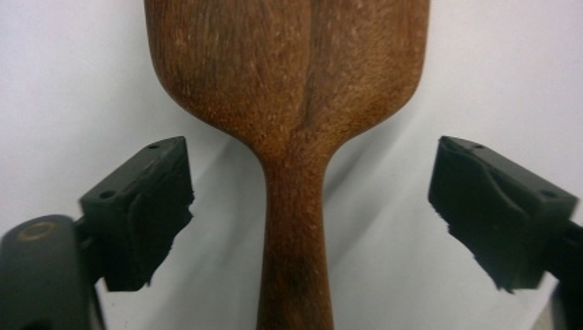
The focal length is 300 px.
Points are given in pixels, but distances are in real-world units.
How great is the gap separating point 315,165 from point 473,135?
8.6cm

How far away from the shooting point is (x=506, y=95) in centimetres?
13.0

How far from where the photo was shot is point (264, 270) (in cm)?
8.2

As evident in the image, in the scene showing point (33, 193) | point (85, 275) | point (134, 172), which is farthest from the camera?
point (33, 193)

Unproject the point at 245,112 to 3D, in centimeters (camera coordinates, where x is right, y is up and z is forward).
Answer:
(-1.1, 1.3, 7.6)

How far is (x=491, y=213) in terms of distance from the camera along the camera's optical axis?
2.76 inches

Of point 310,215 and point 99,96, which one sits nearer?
point 310,215

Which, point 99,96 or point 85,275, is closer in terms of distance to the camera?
point 85,275

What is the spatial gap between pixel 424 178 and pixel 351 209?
0.03 metres

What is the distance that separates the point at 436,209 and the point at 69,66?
5.33 inches

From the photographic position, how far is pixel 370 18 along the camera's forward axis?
0.235 ft

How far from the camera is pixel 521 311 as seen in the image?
128 millimetres

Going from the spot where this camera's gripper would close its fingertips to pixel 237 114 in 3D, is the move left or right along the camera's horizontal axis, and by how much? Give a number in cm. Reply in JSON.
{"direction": "left", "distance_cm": 2.4}

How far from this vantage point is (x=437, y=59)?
12.6 cm

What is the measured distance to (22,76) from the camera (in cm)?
10.5

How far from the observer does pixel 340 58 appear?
0.239 ft

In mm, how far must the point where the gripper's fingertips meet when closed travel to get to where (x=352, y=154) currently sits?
20

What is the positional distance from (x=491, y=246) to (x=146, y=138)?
0.11 meters

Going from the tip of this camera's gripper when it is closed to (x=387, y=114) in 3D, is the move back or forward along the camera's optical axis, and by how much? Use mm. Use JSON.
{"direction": "back", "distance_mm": 32}

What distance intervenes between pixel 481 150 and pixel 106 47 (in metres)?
0.13

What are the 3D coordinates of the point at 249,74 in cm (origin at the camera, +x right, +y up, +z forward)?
(-1.0, 2.2, 7.3)

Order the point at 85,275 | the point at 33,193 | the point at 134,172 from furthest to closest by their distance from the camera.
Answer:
1. the point at 33,193
2. the point at 134,172
3. the point at 85,275

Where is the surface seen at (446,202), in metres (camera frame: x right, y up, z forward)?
(0.045, -0.011, 0.086)

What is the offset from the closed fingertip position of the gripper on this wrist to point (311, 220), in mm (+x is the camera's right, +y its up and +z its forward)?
(-5, -8, -33)

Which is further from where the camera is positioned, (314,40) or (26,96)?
(26,96)

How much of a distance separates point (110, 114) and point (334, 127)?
0.08 m

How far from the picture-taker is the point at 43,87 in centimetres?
10.6
